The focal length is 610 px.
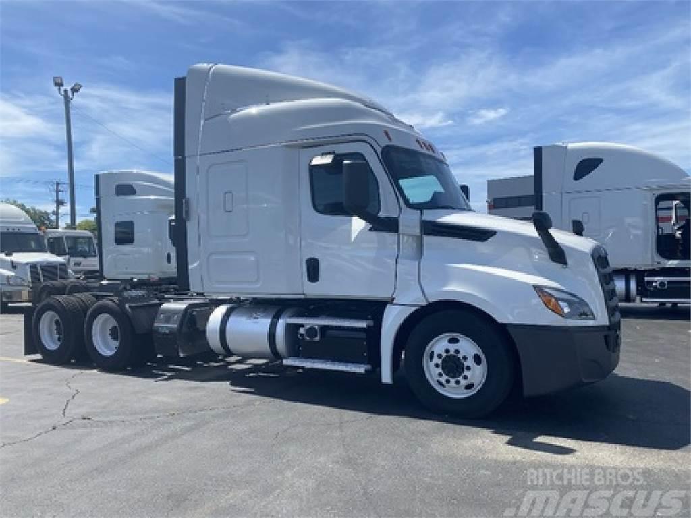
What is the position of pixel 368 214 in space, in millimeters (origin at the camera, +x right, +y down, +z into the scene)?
(243, -468, 6316)

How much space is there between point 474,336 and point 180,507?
3012 mm

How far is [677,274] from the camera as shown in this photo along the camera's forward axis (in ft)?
46.0

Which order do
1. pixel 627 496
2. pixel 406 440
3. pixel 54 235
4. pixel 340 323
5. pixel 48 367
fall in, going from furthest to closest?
pixel 54 235
pixel 48 367
pixel 340 323
pixel 406 440
pixel 627 496

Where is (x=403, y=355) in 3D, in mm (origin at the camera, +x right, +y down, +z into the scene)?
(598, 992, 6211)

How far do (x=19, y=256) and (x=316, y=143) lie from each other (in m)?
16.1

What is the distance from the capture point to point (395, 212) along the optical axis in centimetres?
631

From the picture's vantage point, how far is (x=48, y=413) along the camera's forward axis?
6352 millimetres

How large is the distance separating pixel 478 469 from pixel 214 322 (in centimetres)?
414

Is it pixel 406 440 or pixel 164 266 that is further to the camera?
pixel 164 266

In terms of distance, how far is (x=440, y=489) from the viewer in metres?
4.14

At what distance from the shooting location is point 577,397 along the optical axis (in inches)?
259

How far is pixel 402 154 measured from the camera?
666cm

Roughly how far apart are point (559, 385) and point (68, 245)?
23358 millimetres

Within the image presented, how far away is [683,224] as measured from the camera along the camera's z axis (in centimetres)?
1405

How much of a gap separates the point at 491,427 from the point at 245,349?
3132 millimetres

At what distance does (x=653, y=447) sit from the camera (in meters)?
4.94

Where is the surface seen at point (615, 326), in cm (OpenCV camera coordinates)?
(261, 65, 584)

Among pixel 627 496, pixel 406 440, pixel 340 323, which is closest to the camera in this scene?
pixel 627 496

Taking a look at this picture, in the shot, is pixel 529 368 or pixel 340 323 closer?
pixel 529 368

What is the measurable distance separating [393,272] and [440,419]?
5.04 feet

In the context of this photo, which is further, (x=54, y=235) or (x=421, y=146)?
(x=54, y=235)

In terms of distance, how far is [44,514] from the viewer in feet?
12.8
